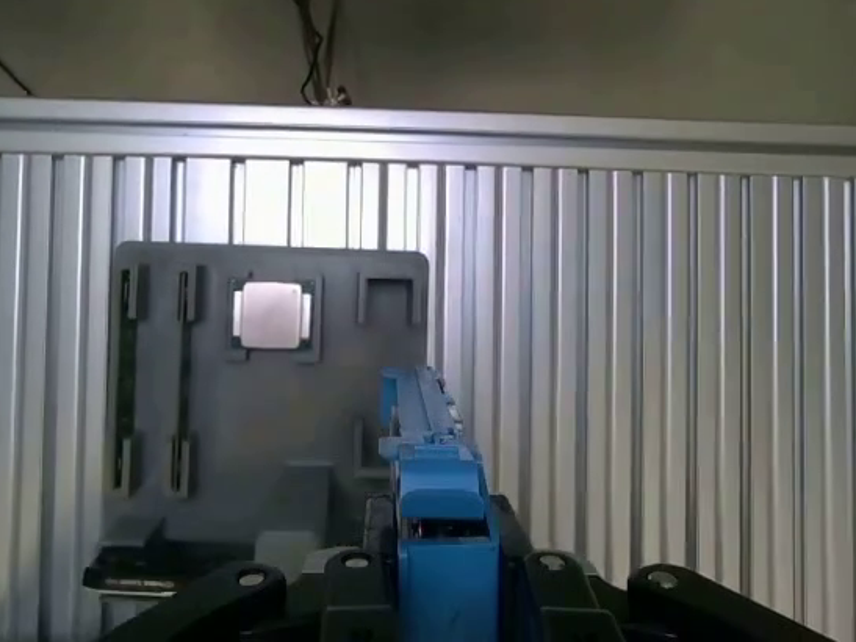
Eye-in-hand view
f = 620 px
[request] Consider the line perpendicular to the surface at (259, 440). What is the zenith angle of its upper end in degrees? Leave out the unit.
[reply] 1
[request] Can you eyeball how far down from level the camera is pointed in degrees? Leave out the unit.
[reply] 82
